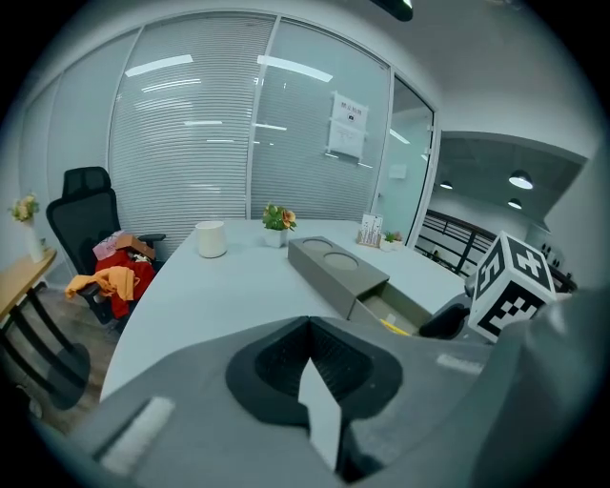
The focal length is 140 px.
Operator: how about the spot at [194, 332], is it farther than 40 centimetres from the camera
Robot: No
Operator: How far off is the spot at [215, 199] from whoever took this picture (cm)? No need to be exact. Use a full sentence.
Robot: The camera is separated from the spot at [215, 199] by 81 centimetres.
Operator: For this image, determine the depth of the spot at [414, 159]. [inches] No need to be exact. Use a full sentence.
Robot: From where the picture was taken, the spot at [414, 159] is about 58 inches away.
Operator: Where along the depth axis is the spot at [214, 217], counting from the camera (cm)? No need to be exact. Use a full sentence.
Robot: Seen from the camera, the spot at [214, 217] lies at a depth of 85 centimetres.
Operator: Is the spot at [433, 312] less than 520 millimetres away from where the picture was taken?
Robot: Yes
